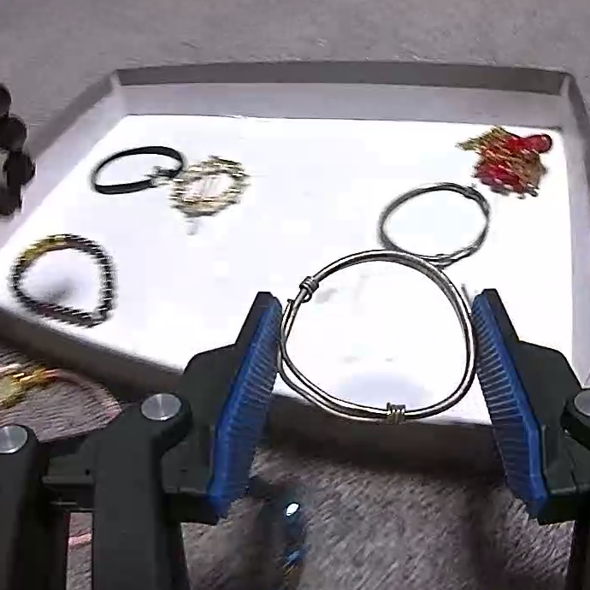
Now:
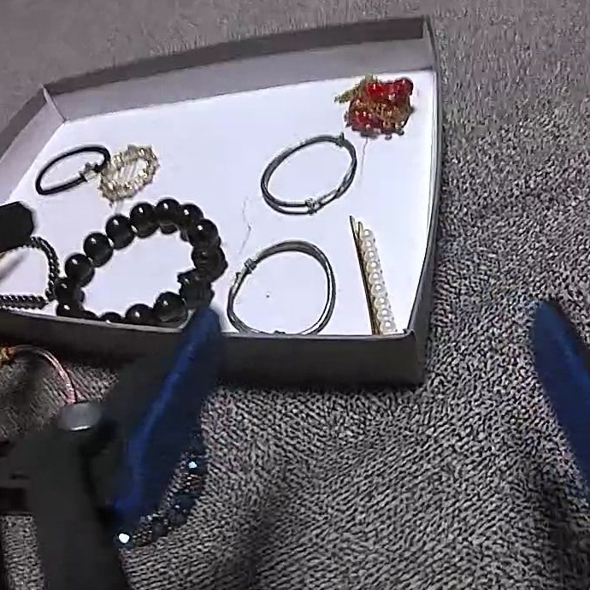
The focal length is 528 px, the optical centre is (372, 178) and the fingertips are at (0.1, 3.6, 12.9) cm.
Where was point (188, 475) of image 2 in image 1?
[286, 567]
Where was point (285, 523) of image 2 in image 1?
out of view
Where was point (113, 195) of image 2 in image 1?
[189, 208]
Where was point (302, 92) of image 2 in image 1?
[419, 131]
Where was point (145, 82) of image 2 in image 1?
[233, 89]
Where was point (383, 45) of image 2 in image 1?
[515, 95]
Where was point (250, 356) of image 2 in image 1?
[370, 430]
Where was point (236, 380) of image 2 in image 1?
[349, 457]
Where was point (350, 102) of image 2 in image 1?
[478, 151]
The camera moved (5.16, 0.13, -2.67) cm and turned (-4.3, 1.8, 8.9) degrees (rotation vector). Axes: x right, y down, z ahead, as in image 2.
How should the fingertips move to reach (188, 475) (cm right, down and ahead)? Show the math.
Same point in image 1: (286, 567)
Lens distortion: too large to triangulate
Depth ≈ 15.5 cm
Right of the camera ≈ -6.4 cm
Down from the camera ≈ 10.4 cm
From the fingertips = (right, down, depth) - fingertips = (-6.4, 10.4, 15.5) - (0.1, 3.6, 12.9) = (-6.5, 6.8, 2.6) cm
Would closing now pinch that exact spot? no
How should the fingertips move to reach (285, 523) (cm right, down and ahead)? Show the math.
Same point in image 1: out of view, so can't triangulate
Depth ≈ 13.9 cm
Right of the camera ≈ -2.7 cm
Down from the camera ≈ 10.9 cm
From the fingertips = (right, down, depth) - fingertips = (-2.7, 10.9, 13.9) - (0.1, 3.6, 12.9) = (-2.8, 7.3, 1.0) cm
Would closing now pinch that exact spot? no
